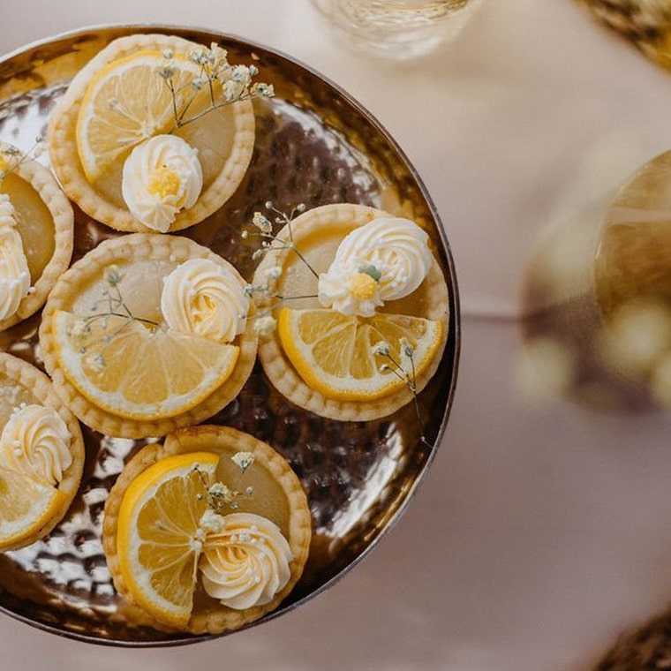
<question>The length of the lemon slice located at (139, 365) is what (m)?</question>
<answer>0.057</answer>
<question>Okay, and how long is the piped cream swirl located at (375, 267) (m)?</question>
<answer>0.042</answer>
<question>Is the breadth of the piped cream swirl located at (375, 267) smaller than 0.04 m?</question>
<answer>yes</answer>
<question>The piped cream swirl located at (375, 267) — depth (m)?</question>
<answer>0.466</answer>
